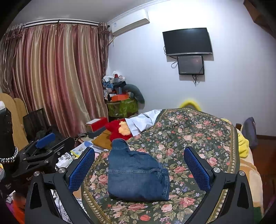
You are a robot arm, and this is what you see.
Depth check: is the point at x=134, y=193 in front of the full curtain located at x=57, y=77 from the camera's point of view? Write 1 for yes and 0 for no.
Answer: 1
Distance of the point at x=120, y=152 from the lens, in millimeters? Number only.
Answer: 516
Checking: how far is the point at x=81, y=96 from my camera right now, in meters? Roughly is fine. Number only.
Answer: 1.71
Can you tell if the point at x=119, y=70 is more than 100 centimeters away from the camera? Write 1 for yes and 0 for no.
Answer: 1
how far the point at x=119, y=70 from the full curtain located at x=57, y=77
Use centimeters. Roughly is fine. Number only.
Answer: 132
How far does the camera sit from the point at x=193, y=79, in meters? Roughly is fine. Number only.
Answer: 1.42
